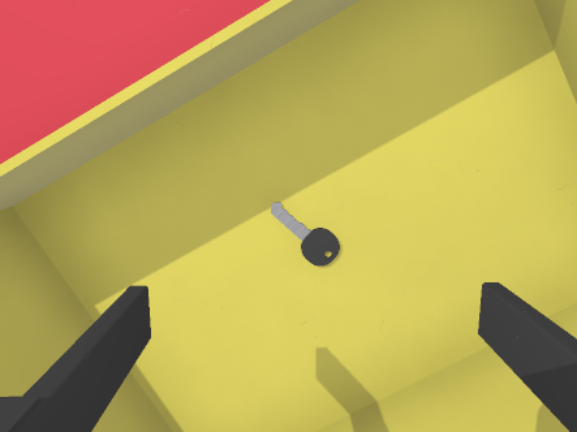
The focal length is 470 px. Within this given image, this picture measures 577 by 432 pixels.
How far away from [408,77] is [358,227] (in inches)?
3.20

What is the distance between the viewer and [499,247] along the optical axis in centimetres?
25.6

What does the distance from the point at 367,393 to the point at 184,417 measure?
0.11m

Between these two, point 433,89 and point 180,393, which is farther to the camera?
point 180,393

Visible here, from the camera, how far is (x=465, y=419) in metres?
0.23

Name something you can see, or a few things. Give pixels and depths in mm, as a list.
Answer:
- bin [364, 148]: 246 mm
- key [309, 238]: 254 mm

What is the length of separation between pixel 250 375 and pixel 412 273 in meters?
0.11

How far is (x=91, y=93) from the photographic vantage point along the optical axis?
245mm

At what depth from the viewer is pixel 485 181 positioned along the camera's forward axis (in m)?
0.25

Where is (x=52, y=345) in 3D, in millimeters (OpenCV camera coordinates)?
(-114, 63, 229)

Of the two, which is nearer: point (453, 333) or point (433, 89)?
point (433, 89)

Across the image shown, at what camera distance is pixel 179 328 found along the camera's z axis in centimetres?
26.9

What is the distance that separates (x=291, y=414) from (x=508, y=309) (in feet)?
0.61

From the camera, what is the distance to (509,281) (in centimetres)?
26.0

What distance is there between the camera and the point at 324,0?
0.608ft

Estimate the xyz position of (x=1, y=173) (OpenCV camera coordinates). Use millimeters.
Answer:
(-101, -15, 169)

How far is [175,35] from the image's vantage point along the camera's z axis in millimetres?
239
